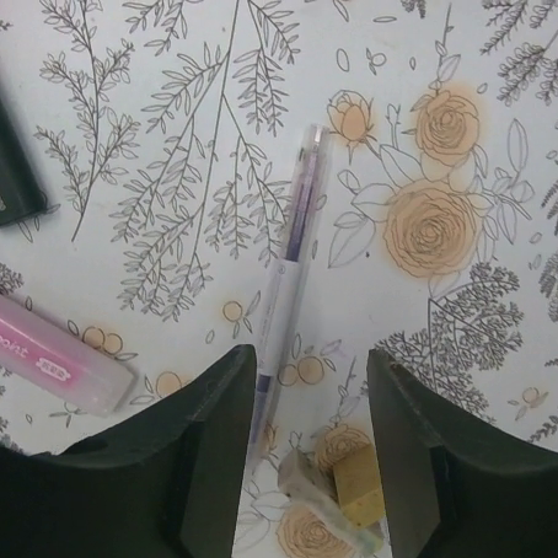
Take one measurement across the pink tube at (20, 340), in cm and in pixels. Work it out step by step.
Physical size ≈ 2.3 cm
Edges: (6, 367), (36, 313)
Size in pixels = √((36 - 6)² + (367 - 313)²) = 62 px
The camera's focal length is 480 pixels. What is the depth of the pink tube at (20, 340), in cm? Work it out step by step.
Depth = focal length × physical size / size in pixels = 480 × 2.3 / 62 = 17.8 cm
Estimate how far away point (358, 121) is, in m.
0.19
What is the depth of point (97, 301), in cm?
19.6
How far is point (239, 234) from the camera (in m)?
0.20
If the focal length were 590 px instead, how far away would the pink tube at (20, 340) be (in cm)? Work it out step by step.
Depth = focal length × physical size / size in pixels = 590 × 2.3 / 62 = 21.9 cm
